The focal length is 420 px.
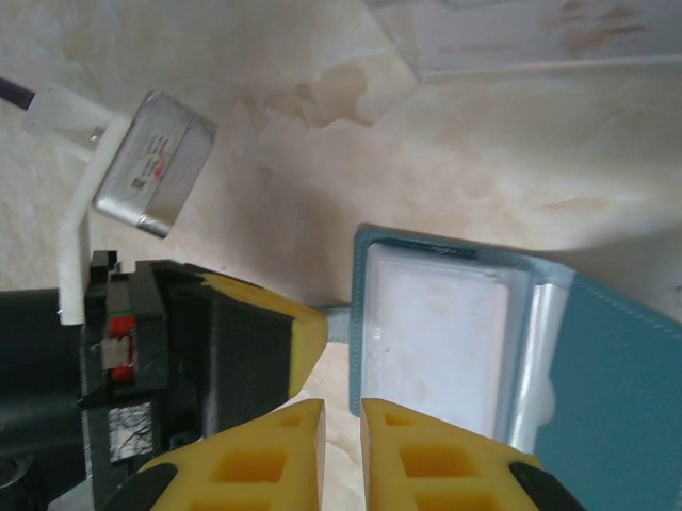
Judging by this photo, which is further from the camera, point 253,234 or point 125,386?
point 253,234

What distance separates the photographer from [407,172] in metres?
0.18

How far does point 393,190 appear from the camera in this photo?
188 mm

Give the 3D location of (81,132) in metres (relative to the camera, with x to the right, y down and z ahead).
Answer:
(-0.087, -0.043, 0.139)

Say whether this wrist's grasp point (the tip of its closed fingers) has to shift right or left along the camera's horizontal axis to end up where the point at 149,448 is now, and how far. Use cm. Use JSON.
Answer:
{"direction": "left", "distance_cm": 5.8}

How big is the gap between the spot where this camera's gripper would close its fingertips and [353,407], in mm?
142

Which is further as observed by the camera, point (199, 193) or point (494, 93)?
point (199, 193)

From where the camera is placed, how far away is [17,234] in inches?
16.84

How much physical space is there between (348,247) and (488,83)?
0.311ft

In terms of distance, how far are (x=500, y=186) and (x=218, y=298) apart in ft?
0.38

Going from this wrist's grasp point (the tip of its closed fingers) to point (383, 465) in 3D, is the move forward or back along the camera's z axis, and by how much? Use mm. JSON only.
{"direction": "back", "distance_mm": 30}

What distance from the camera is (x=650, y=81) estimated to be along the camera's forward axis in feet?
0.43

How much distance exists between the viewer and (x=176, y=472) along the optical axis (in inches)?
2.42

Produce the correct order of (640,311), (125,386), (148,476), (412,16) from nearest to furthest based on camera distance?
1. (148,476)
2. (125,386)
3. (640,311)
4. (412,16)

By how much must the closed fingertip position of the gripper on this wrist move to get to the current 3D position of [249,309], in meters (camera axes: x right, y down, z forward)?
(-0.035, -0.017, 0.064)

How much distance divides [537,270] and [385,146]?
0.269ft

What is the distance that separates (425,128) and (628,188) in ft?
0.25

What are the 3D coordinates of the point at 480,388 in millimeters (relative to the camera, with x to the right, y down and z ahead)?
(58, 53, 174)

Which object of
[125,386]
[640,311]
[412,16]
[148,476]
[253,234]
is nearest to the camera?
[148,476]

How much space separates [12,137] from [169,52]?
0.24m

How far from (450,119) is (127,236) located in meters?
0.26

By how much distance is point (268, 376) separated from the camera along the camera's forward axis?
0.542 feet

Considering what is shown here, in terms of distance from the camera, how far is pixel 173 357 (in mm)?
149

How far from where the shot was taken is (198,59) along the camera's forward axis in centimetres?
23.3

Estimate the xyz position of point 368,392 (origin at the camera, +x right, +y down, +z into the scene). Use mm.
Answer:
(14, 67, 213)

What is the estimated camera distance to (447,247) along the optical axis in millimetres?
179

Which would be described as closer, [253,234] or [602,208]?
[602,208]
